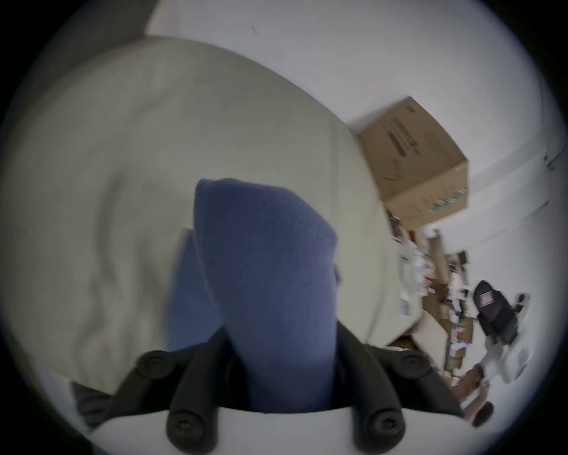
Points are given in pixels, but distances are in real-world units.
direct distance the spot at pixel (x=279, y=154)–the spot at pixel (x=350, y=218) = 10.3 in.
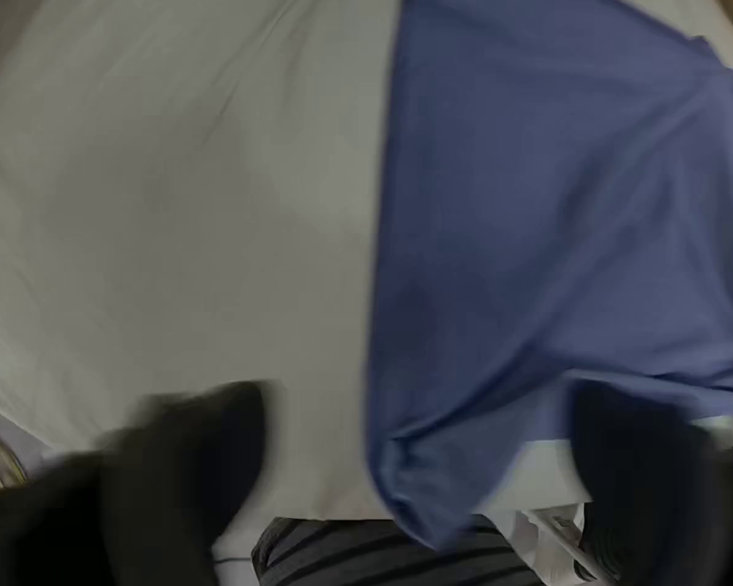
direct distance the spot at pixel (x=228, y=96)–the spot at pixel (x=302, y=503) = 9.7 in.
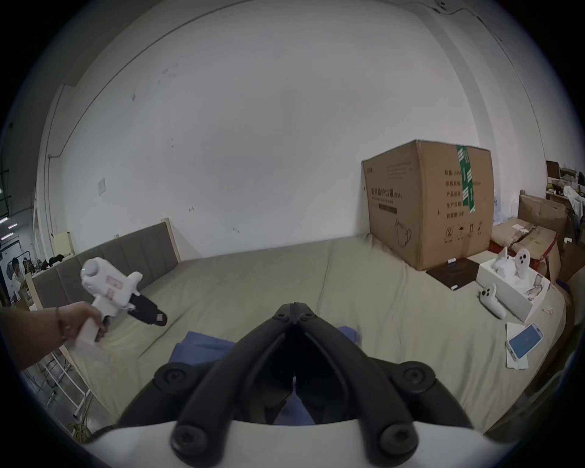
direct distance the spot at pixel (x=407, y=271)–the spot at pixel (x=432, y=205) = 10.5 in.
